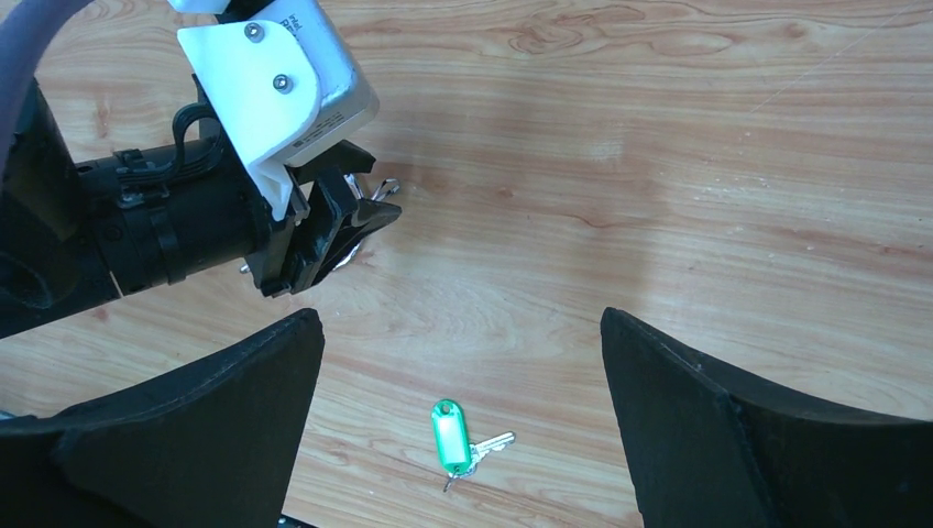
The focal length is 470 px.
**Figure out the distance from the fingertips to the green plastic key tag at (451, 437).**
19.0 centimetres

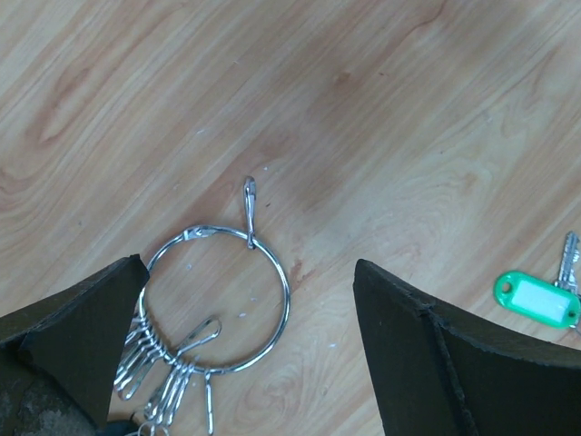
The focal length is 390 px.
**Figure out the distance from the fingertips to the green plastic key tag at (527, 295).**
17.4 centimetres

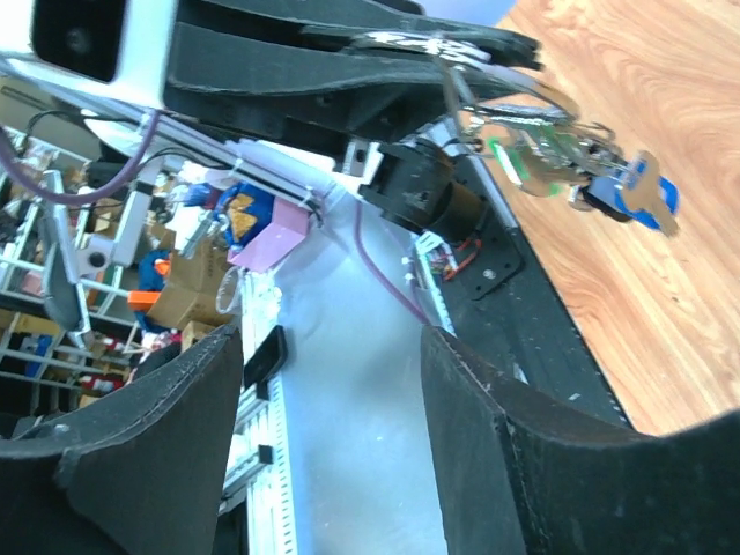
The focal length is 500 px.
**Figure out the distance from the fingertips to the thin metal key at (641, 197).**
15.5 centimetres

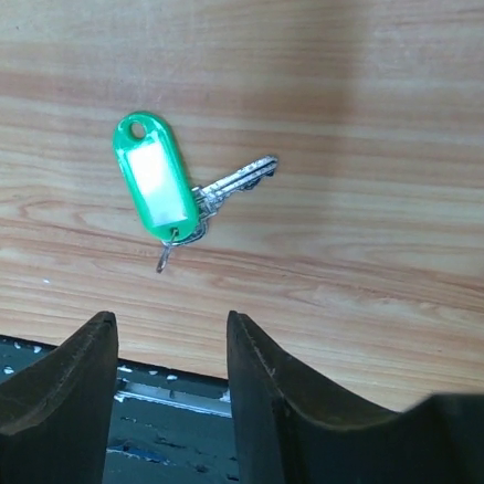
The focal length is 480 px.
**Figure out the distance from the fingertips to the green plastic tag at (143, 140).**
6.1 centimetres

